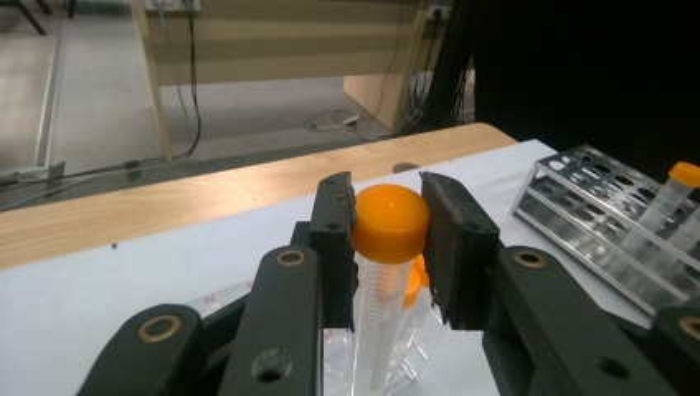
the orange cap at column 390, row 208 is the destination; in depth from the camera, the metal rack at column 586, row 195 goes closer
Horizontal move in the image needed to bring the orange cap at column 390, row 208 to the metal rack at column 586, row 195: right.
